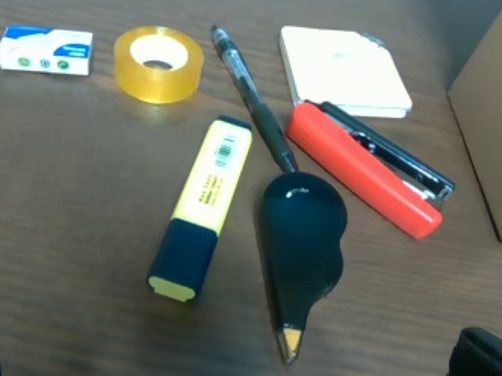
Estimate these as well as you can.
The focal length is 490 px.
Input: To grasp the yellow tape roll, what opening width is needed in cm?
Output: 5.3cm
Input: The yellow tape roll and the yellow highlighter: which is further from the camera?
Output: the yellow tape roll
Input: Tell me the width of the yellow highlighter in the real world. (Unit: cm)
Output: 2.4cm
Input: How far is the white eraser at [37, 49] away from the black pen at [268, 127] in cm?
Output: 14.6cm
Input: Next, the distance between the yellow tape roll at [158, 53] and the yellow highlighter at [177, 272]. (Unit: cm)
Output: 15.5cm
